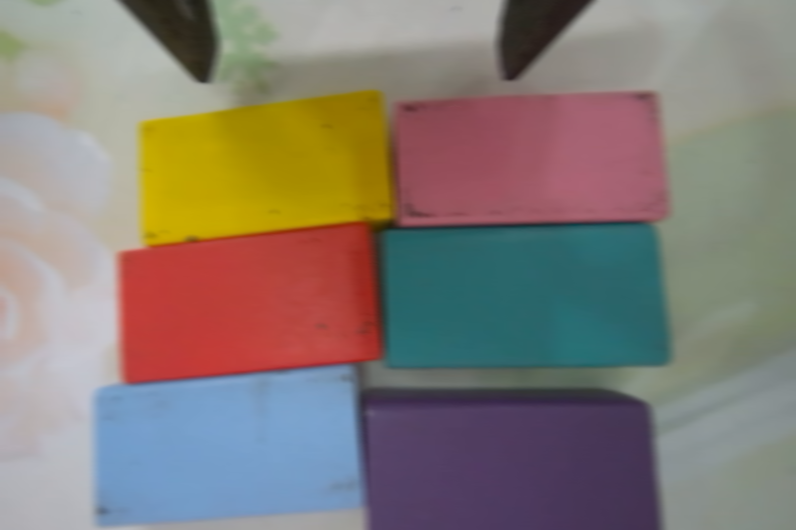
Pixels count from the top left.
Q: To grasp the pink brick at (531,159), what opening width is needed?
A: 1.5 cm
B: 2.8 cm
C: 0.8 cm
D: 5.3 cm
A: B: 2.8 cm
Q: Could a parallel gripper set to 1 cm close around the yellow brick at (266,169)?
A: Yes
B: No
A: B: No
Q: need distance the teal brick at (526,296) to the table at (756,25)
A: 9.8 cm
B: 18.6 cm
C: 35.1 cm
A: A: 9.8 cm
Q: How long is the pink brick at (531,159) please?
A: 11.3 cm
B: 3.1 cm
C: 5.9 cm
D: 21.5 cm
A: C: 5.9 cm
